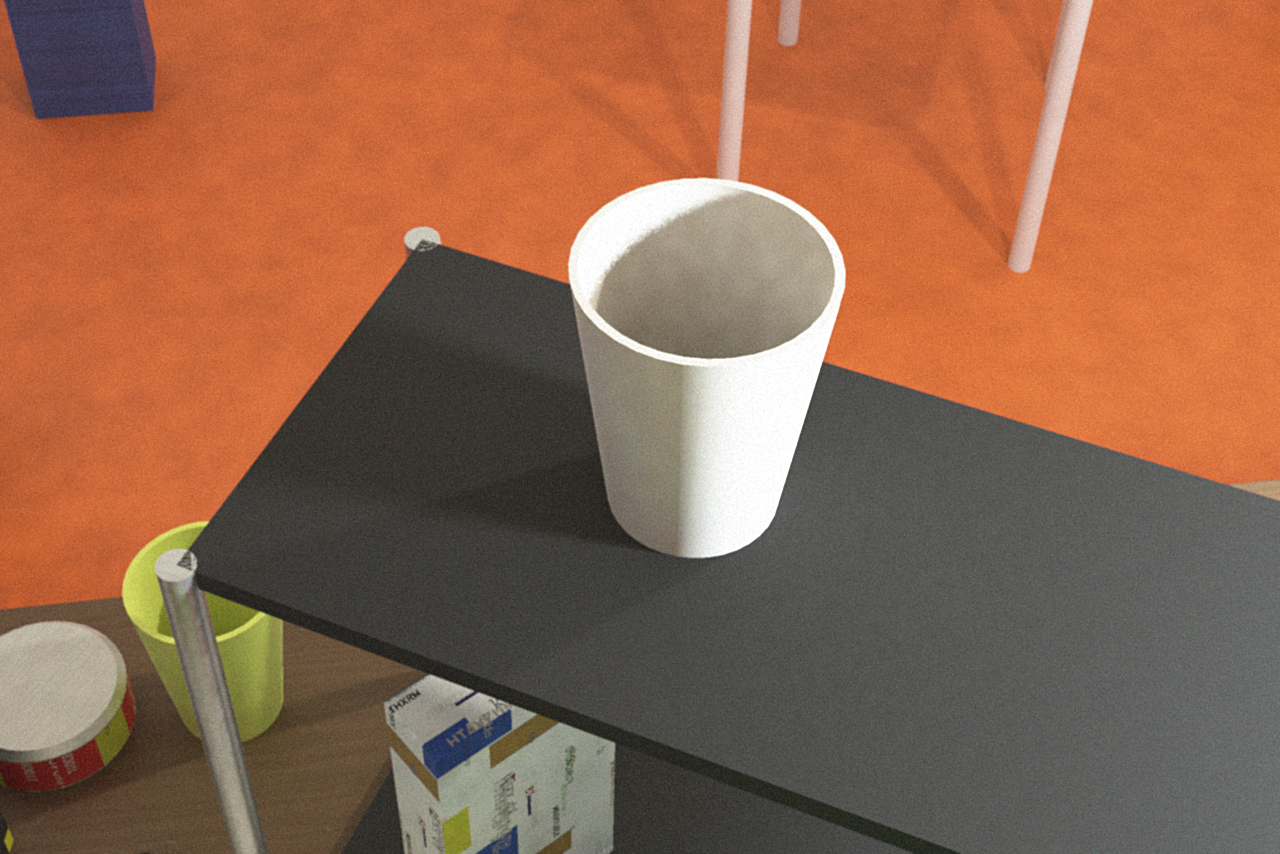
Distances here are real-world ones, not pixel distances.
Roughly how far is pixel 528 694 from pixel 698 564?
79 millimetres

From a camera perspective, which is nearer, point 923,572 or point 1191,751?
point 1191,751

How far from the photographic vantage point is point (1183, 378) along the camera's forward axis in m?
2.23

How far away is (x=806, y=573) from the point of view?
2.139 feet

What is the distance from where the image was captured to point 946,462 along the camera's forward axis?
0.69 meters

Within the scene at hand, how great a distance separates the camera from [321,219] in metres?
2.38

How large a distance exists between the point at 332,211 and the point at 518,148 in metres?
0.27

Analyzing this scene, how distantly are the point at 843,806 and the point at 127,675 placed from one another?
483mm

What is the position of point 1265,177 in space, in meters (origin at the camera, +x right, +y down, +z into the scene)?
(0.828, -0.330, 2.481)

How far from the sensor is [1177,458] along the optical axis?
7.014 ft

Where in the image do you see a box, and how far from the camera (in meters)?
[495,776], 0.779 meters

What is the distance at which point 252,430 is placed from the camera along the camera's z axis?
2.14 meters

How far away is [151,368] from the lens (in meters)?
2.20

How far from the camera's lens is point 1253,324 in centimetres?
229.0

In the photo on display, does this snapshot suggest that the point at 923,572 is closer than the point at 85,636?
Yes

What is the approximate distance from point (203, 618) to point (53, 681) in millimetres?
309

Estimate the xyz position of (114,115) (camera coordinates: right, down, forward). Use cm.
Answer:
(-70.6, -41.9, 251.8)

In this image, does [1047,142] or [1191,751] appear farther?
[1047,142]
